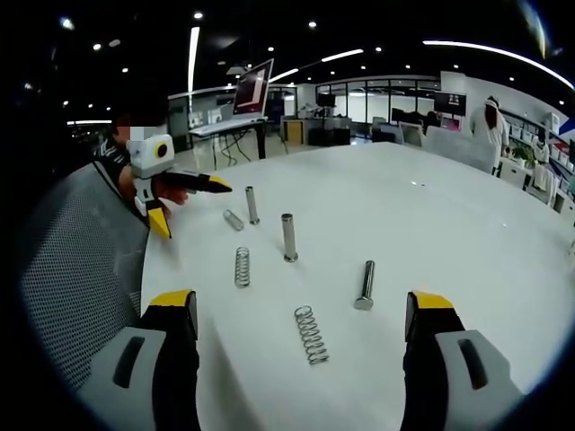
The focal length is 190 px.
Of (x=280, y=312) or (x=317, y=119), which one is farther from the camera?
(x=317, y=119)

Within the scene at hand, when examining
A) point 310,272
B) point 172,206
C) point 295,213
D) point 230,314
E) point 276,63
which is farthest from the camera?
point 276,63

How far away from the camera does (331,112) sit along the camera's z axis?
488.2 centimetres

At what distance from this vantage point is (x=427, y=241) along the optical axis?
0.746ft

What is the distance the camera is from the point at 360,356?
0.112 m

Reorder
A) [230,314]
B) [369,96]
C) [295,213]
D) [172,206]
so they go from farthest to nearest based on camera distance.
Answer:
[369,96]
[172,206]
[295,213]
[230,314]

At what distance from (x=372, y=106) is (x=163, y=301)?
19.851 feet

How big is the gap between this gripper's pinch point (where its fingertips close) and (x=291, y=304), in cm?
4.7

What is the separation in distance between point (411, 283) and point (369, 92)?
6.092m

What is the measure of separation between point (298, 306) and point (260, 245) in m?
0.108

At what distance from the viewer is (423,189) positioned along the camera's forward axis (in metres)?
0.396

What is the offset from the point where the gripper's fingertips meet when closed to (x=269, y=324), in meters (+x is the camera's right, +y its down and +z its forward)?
(-0.027, 0.037, 0.021)

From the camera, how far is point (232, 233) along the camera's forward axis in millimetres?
276

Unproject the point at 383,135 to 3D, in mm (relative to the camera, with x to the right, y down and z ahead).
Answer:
(2082, -1826, 3889)

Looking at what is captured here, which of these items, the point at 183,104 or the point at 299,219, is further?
the point at 183,104

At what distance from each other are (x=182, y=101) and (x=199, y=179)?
6008 millimetres

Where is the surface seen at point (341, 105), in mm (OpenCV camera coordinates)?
(1478, -3365, 5190)

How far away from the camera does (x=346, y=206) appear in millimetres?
337

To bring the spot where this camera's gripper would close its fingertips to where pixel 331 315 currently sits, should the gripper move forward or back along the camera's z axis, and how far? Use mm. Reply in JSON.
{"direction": "forward", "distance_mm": 25}

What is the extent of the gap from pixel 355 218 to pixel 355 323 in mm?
185

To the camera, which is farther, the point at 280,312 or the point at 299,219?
the point at 299,219

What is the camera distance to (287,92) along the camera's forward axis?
516.0 cm

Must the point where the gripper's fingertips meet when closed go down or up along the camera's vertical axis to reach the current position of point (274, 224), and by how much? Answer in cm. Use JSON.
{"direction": "up", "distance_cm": 4.3}

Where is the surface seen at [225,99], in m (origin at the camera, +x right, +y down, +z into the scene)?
(-2.086, -3.394, 4.705)

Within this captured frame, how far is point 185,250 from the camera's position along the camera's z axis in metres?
0.241

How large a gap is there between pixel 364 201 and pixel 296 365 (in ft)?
1.006

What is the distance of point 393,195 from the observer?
371 mm
